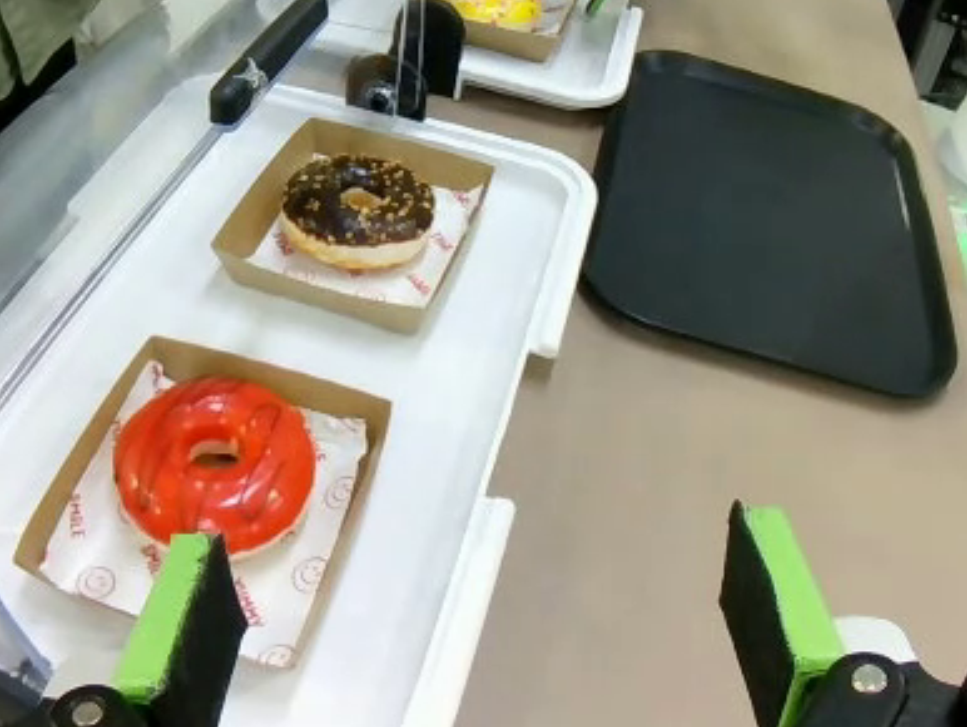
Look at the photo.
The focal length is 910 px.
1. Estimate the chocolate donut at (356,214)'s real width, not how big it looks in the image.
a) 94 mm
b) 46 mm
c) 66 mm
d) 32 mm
a) 94 mm
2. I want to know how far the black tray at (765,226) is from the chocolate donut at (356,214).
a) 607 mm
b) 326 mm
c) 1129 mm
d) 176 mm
b) 326 mm
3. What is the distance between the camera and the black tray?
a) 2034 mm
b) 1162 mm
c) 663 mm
c) 663 mm
